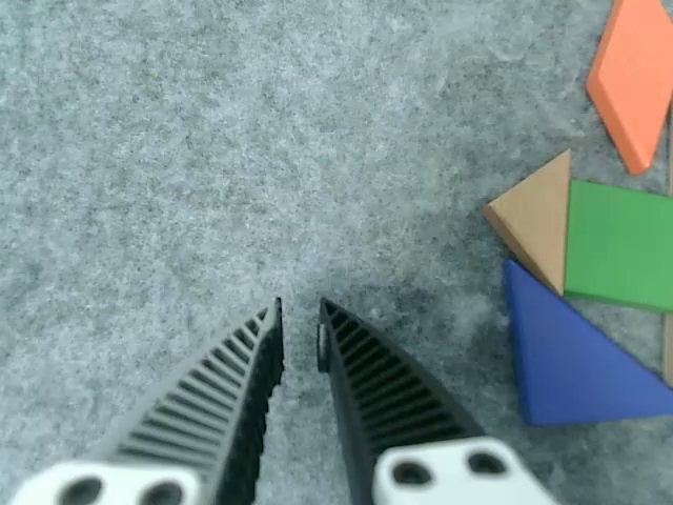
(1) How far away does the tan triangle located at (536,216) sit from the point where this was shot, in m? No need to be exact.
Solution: 0.15
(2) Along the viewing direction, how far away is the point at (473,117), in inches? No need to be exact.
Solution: 6
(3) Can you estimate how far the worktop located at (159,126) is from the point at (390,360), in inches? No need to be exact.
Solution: 5
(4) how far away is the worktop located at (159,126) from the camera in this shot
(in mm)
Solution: 166
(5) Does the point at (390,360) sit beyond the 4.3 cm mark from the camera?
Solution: Yes.
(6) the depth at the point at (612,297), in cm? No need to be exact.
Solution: 14
